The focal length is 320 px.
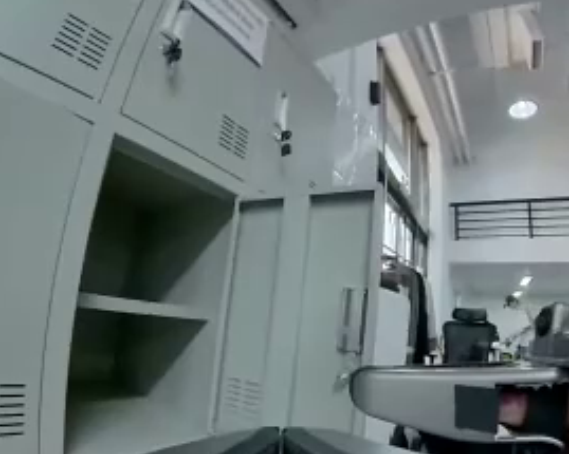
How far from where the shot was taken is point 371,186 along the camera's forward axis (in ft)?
1.528

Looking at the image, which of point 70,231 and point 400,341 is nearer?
point 70,231

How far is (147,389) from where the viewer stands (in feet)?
1.977

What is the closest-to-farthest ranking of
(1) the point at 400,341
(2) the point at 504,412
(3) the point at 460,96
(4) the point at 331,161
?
(2) the point at 504,412
(4) the point at 331,161
(1) the point at 400,341
(3) the point at 460,96

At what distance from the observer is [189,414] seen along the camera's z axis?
1.691 ft

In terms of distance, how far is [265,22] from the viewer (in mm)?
684

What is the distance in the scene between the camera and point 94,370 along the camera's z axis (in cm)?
65.9

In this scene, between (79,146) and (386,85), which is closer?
(79,146)

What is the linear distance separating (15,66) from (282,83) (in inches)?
21.39

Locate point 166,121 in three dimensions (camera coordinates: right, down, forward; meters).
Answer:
(-0.173, -0.160, 0.455)

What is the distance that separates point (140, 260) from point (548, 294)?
653.6 cm

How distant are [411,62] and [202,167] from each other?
4.842m

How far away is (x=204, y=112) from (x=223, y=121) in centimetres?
4.3

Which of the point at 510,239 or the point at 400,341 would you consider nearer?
the point at 400,341

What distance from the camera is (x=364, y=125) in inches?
49.37

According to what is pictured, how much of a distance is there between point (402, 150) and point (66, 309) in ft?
16.599

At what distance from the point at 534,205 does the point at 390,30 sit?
546.4 cm

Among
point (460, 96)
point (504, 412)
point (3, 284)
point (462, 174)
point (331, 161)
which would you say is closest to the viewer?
point (504, 412)

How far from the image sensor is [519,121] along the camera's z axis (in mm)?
5442

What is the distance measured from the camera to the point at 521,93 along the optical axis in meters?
4.718

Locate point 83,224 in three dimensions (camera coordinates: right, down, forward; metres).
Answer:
(-0.236, -0.008, 0.342)

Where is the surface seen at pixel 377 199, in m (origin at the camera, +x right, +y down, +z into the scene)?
(0.134, -0.041, 0.459)

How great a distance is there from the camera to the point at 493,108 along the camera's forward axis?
531.5 centimetres
